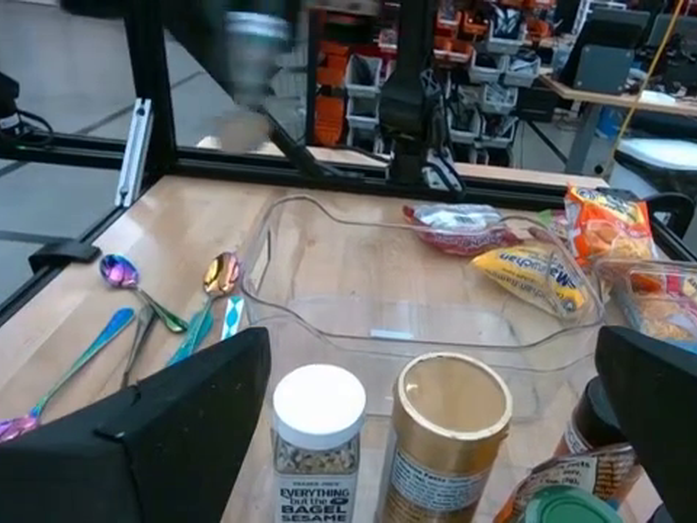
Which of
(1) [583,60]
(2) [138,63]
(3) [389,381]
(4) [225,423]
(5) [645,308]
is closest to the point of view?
(4) [225,423]

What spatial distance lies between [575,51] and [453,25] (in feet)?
1.78

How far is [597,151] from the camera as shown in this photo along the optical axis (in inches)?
102.23

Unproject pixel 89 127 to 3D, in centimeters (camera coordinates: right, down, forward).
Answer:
(-153.0, -79.7, 289.6)

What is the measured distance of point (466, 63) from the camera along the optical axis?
2.05 meters

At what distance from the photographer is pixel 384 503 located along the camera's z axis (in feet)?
0.82

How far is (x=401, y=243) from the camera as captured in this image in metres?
0.59

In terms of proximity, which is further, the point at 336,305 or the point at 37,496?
the point at 336,305

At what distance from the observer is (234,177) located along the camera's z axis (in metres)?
0.70

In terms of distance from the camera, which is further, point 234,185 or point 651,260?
point 234,185

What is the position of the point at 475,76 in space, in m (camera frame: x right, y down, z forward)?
(0.565, -0.821, 2.030)

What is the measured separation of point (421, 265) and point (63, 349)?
35.5cm

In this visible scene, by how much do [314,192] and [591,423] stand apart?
1.721 ft

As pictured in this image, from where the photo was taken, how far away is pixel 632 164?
192.9 cm

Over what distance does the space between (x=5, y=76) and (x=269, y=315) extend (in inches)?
21.69

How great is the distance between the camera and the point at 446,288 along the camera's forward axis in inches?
20.00

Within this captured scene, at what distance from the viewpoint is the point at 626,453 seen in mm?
197

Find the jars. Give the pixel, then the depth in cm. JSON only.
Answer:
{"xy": [420, 427], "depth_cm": 20.2}
